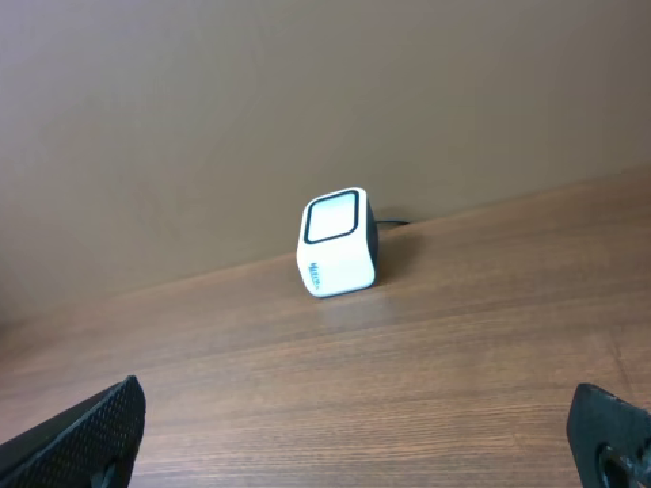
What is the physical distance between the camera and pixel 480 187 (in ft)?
1.914

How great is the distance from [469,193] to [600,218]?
17.3 cm

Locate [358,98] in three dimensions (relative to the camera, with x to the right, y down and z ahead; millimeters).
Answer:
(44, -188, 564)

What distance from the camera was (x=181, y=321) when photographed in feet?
2.081

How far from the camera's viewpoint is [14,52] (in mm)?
649

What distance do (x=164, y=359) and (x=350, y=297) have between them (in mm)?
242

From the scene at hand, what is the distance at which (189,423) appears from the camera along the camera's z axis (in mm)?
426

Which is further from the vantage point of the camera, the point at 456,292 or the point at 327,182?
the point at 327,182

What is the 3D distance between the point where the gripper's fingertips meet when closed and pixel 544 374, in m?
0.273

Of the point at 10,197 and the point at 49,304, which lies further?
the point at 49,304

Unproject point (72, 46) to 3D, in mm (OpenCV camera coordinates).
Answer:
(-346, -271, 624)

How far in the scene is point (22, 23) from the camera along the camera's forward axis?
0.625m

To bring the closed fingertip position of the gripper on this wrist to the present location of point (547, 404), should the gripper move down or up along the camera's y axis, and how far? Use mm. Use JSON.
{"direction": "down", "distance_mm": 75}

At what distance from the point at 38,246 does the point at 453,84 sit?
2.512 ft

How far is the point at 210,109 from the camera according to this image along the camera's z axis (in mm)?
621

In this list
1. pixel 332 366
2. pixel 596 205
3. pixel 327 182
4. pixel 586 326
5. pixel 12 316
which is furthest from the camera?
pixel 12 316

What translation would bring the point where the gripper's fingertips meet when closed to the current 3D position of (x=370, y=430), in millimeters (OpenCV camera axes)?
(28, 107, 237)

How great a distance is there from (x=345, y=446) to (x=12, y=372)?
624 mm

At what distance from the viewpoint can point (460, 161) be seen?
572mm

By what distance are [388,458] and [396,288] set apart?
22.0 centimetres

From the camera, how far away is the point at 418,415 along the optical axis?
325mm

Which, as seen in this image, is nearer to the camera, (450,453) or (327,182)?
(450,453)

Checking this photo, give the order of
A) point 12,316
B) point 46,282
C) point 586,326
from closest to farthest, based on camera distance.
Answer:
point 586,326 → point 46,282 → point 12,316

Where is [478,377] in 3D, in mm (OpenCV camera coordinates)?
(119, 104, 333)

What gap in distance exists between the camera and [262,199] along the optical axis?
67.3 centimetres

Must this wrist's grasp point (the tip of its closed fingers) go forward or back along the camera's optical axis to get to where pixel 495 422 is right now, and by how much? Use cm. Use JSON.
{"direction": "forward", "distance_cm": 19.9}
